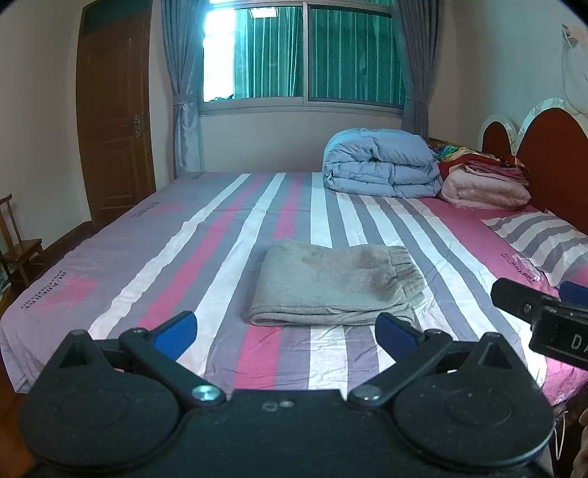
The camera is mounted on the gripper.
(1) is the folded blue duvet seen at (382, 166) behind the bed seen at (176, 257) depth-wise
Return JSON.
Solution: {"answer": true}
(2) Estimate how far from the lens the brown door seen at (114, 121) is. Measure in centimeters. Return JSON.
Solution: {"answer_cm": 167.1}
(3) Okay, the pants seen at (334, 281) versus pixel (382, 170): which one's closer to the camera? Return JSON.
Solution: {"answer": "pants seen at (334, 281)"}
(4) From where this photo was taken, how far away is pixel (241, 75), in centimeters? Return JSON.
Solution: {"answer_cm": 174.0}
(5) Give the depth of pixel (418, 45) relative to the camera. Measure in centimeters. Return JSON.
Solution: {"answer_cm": 138.4}
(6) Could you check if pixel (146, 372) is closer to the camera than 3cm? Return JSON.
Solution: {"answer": false}
